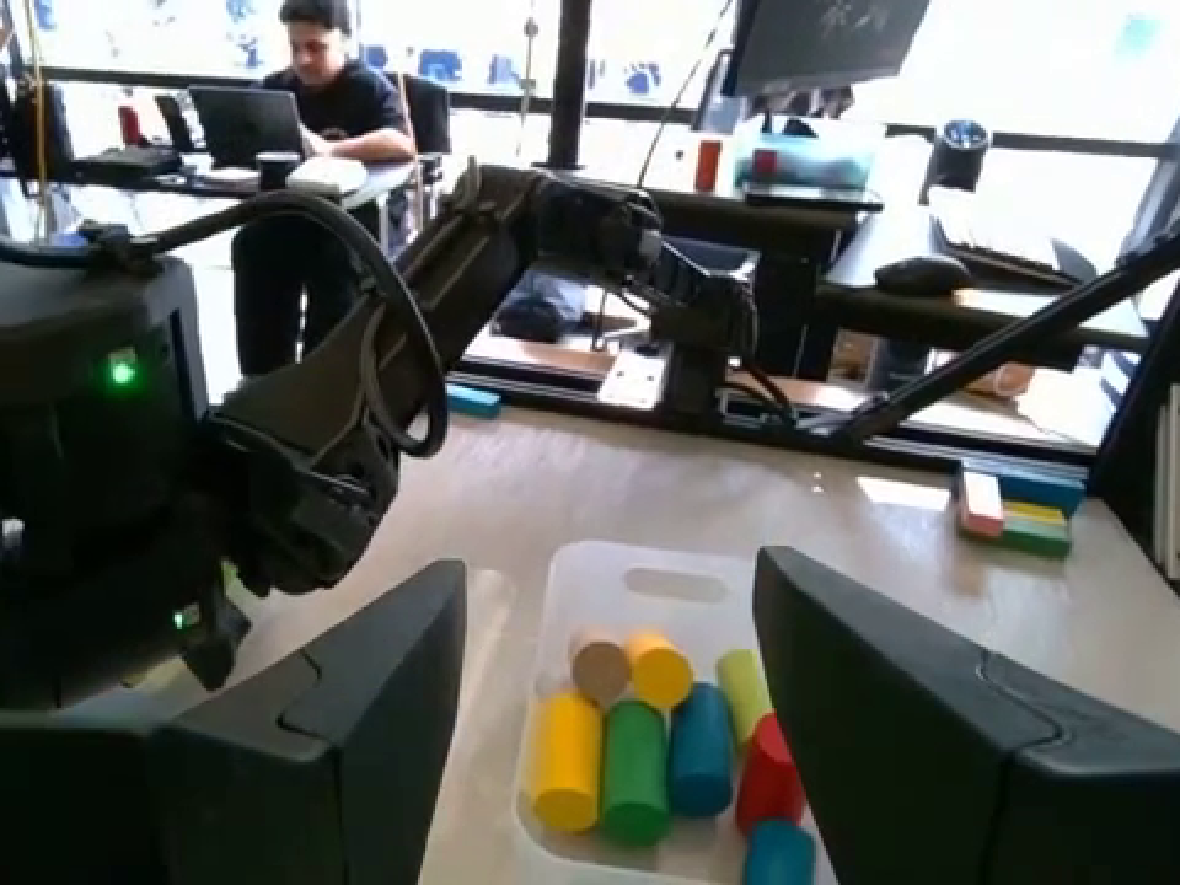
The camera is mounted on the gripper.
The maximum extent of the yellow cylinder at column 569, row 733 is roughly 0.064 m.
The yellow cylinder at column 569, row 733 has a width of 0.032 m.
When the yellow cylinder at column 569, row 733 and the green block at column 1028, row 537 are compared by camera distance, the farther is the green block.
